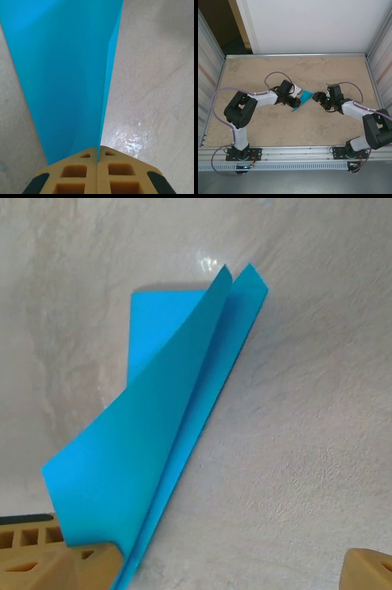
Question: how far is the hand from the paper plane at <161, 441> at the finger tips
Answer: 7.5 cm

